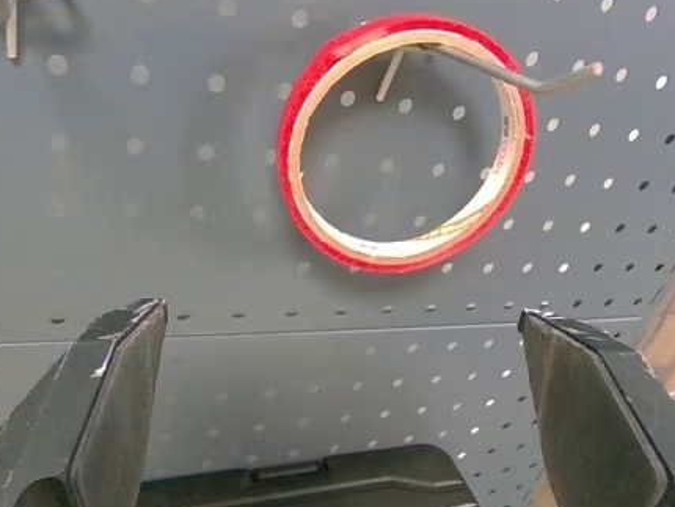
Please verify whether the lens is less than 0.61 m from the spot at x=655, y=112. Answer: yes
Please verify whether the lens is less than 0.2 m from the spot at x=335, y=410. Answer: no
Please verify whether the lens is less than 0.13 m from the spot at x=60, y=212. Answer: no
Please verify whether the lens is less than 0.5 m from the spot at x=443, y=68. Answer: yes
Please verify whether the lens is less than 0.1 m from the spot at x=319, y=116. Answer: no
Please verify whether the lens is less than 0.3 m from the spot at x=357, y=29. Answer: yes
